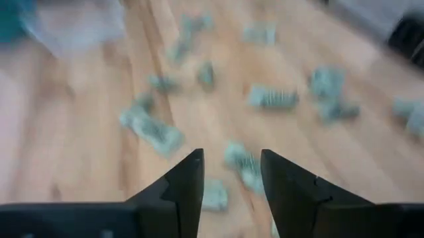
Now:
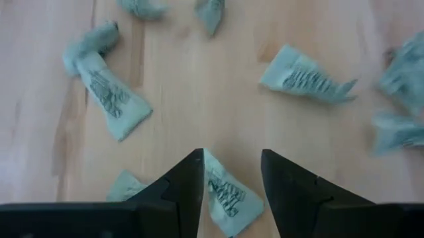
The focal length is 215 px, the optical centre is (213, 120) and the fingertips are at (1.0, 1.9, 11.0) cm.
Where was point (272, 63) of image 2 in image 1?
[250, 93]
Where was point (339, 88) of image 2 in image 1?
[289, 97]
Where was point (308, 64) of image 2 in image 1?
[269, 89]
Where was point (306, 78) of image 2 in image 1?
[271, 96]
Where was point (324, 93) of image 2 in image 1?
[283, 101]
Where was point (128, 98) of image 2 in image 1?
[170, 129]
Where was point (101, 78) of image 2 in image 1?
[150, 121]
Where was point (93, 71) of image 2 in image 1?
[144, 118]
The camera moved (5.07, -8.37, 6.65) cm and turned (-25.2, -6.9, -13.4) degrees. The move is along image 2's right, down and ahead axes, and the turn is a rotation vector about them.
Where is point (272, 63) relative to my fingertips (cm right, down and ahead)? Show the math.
Same point in image 1: (250, 93)
Lens distortion: small
Corrected for the turn = (250, 93) rotated by (25.2, 6.9, 13.4) degrees = (305, -3)
Disparity in y = -3 − 63 = -66 px
Pixels from centre = -3 − 120 = -123 px
Depth = (focal length × move down − pixels from centre × move ahead) / disparity = (215 × (-8.37) − (-123) × 6.65) / (-66) = (-1799.55 − (-817.95)) / (-66) = -981.6 / (-66) = 14.9 cm
Right of the camera = (x − centre x) × depth / focal length = (272 − 213) × 14.9 / 215 = 4.1 cm
Down from the camera = (y − centre y) × depth / focal length = (63 − 120) × 14.9 / 215 = -4.0 cm
Offset = (right, down, depth) − fingertips = (4.1, -4.0, 14.9) − (1.0, 1.9, 11.0) = (3.1, -5.9, 3.9) cm
Between the fingers? no
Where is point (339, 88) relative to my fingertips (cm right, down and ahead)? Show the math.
Same point in image 1: (289, 97)
Lens distortion: small
Corrected for the turn = (289, 97) rotated by (25.2, 6.9, 13.4) degrees = (350, 13)
Disparity in y = 13 − 88 = -75 px
Pixels from centre = 13 − 120 = -107 px
Depth = (focal length × move down − pixels from centre × move ahead) / disparity = (215 × (-8.37) − (-107) × 6.65) / (-75) = (-1799.55 − (-711.55)) / (-75) = -1088 / (-75) = 14.5 cm
Right of the camera = (x − centre x) × depth / focal length = (339 − 213) × 14.5 / 215 = 8.5 cm
Down from the camera = (y − centre y) × depth / focal length = (88 − 120) × 14.5 / 215 = -2.2 cm
Offset = (right, down, depth) − fingertips = (8.5, -2.2, 14.5) − (1.0, 1.9, 11.0) = (7.5, -4.1, 3.5) cm
Between the fingers? no
